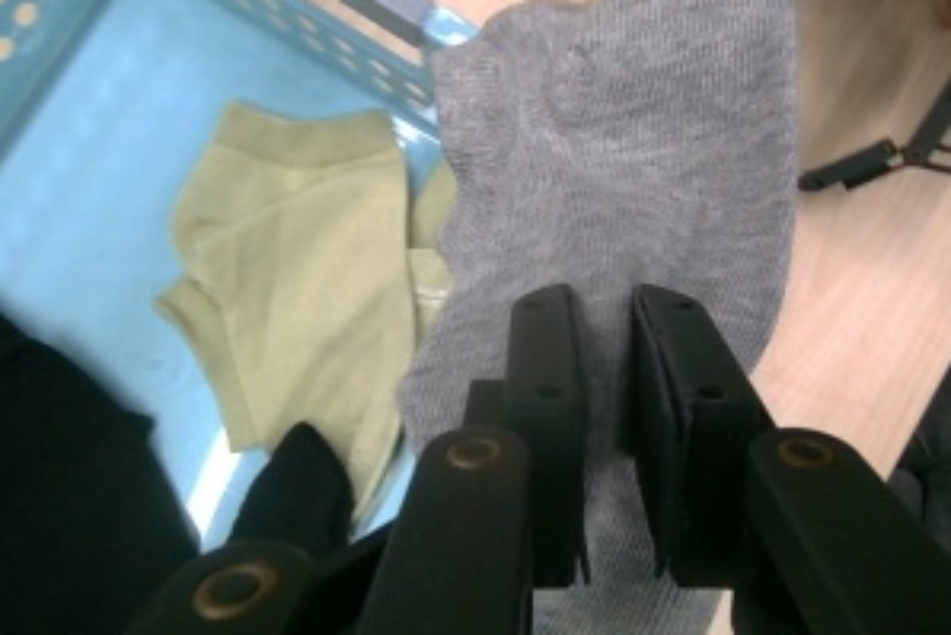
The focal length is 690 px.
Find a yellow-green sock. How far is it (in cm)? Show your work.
Position in the image: (292, 272)
Opposite edges: (247, 447), (351, 115)
Span in the image = sqrt((351 - 247)^2 + (447 - 115)^2) = 348 px
Physical span ≈ 13.5 cm
Depth = focal length * physical span / span in the image = 690 * 13.5 / 348 = 26.8 cm
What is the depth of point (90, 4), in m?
0.266
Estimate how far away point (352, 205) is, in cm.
26.7
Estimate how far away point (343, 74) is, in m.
0.273
